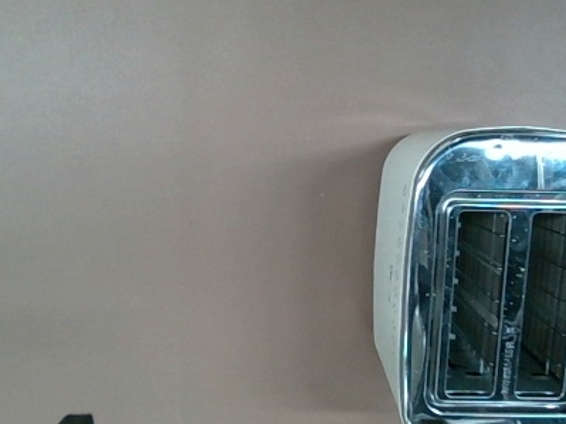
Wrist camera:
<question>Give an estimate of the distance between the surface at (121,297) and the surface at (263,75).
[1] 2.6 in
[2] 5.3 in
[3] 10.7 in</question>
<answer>[3] 10.7 in</answer>
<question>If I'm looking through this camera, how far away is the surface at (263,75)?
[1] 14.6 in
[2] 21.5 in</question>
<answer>[2] 21.5 in</answer>
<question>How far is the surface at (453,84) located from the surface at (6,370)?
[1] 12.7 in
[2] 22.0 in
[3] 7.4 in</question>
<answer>[2] 22.0 in</answer>
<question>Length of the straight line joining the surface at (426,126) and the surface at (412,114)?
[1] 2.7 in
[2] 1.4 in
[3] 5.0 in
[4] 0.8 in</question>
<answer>[4] 0.8 in</answer>
